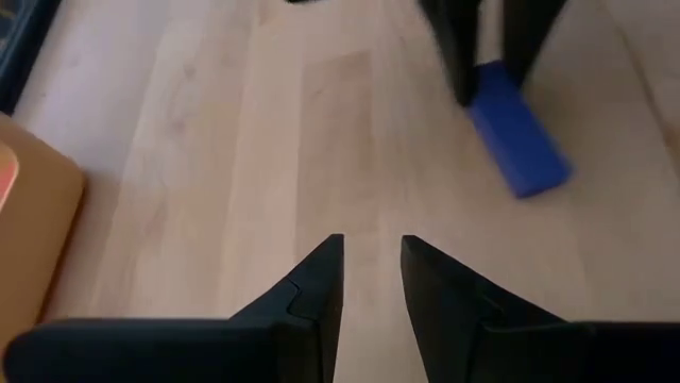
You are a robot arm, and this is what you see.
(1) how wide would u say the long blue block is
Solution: 2.6 cm
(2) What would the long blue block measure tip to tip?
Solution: 6.6 cm
